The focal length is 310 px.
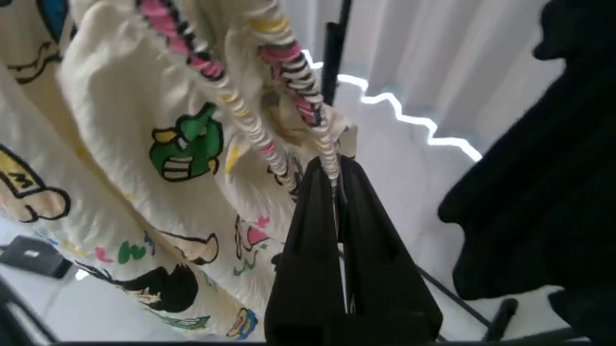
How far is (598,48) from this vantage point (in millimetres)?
441

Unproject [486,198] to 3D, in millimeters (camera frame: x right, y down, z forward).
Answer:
(385, 56, 657)

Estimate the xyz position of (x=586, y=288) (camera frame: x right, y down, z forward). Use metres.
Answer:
(0.357, 0.148, 0.388)

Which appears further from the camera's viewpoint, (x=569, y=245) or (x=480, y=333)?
(x=480, y=333)

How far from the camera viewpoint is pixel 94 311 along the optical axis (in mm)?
943

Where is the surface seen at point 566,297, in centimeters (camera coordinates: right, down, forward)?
(33.8, 16.3, 39.6)

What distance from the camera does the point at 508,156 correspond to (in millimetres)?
599

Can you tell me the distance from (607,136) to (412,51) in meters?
0.915

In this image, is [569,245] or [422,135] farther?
[422,135]

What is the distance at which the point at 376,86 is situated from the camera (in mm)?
1446

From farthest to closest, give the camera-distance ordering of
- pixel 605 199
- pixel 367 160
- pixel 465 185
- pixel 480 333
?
pixel 367 160 > pixel 480 333 > pixel 465 185 > pixel 605 199

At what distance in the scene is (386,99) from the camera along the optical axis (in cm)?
147.2

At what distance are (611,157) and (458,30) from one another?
79.5 centimetres

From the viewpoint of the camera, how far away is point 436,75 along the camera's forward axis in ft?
3.976

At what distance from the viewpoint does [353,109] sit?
4.835ft

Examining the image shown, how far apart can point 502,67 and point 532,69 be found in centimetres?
8.6

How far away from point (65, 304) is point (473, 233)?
1186 millimetres

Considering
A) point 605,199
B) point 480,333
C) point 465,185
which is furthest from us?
point 480,333

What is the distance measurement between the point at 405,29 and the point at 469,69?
281mm

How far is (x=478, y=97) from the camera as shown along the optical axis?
3.765 feet

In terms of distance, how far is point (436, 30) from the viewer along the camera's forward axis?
1.091 metres

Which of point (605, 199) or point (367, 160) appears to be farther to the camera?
point (367, 160)

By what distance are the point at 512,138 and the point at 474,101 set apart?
649 millimetres
